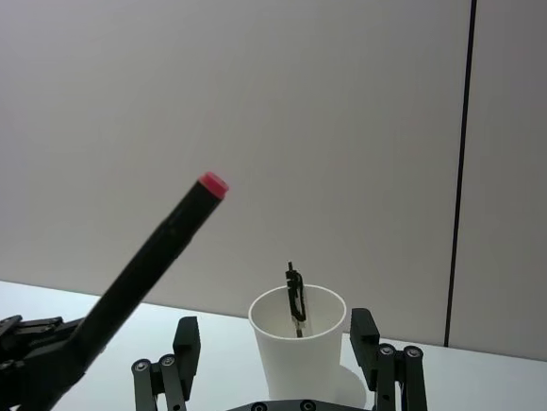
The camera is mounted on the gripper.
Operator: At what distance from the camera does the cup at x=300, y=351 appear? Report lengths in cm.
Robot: About 30 cm.
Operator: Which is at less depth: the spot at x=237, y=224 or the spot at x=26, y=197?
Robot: The spot at x=237, y=224.
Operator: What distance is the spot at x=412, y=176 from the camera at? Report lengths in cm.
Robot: About 38 cm.
